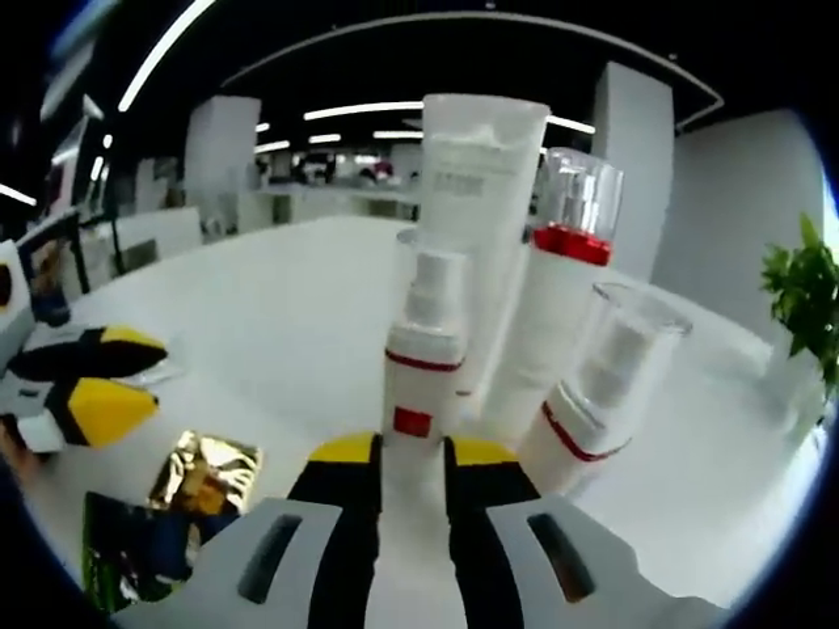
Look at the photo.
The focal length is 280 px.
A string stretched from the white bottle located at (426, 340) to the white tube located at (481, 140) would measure 9cm.
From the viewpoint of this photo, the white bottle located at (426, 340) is 9cm away.
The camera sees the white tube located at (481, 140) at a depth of 10cm.
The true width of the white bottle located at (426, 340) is 3cm.
